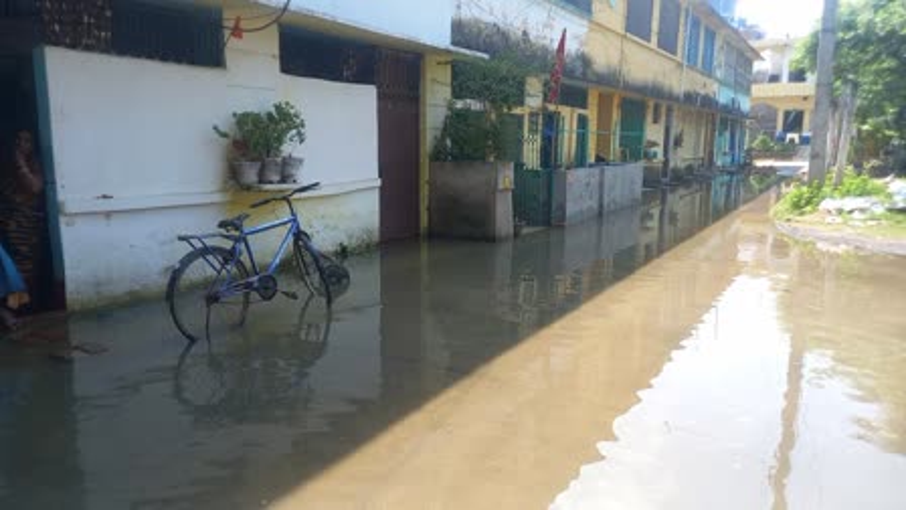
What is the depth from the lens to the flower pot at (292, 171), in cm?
806.2
